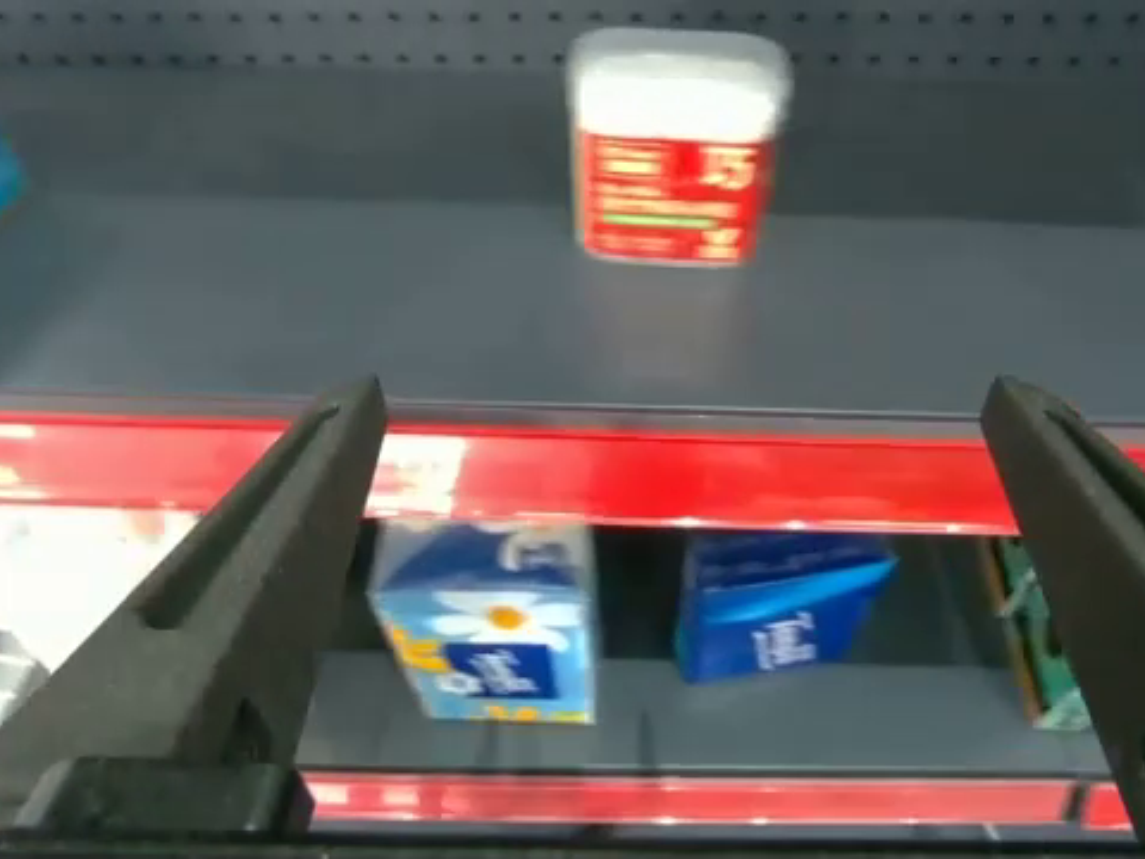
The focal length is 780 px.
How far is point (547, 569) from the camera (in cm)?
50.5
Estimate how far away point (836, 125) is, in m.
0.456
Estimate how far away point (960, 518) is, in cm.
30.3
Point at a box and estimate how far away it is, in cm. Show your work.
Position in the image: (483, 588)
Opposite edges: (379, 619), (591, 624)
Size in pixels = sqrt((591 - 379)^2 + (624 - 619)^2) = 212 px
True size ≈ 14.0 cm
Depth = focal length * true size / size in pixels = 780 * 14.0 / 212 = 51.5 cm
